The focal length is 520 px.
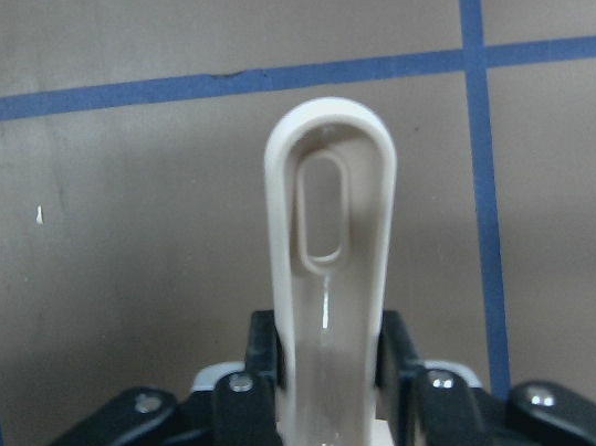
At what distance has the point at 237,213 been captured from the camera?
23.2 centimetres

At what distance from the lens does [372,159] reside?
13.5 cm

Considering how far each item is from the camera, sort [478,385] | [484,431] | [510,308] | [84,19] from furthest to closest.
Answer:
[510,308]
[84,19]
[478,385]
[484,431]

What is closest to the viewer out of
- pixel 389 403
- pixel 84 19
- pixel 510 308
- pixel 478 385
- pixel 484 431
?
pixel 484 431

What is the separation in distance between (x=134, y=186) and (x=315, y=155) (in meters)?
0.119

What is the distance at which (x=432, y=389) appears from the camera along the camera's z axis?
108 millimetres

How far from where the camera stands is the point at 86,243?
22.9 centimetres

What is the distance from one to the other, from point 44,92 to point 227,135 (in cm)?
8.1

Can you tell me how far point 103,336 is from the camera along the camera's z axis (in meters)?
0.234

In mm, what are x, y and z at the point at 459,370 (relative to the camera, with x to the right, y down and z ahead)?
(36, 33, 117)

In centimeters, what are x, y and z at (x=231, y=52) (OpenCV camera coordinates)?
(-2.9, -7.5, 22.4)

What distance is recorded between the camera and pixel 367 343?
15.4 cm

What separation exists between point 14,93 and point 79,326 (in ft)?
0.350

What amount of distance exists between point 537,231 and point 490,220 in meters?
0.023

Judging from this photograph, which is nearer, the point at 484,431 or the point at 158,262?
the point at 484,431

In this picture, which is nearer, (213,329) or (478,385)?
(478,385)

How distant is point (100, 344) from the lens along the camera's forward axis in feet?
0.770

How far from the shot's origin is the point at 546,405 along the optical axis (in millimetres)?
101

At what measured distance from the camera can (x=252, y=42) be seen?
224mm

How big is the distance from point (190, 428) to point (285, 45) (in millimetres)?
171

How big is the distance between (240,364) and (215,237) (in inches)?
4.40

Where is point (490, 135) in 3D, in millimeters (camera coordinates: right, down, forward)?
(87, -40, 234)

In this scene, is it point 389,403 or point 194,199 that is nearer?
point 389,403
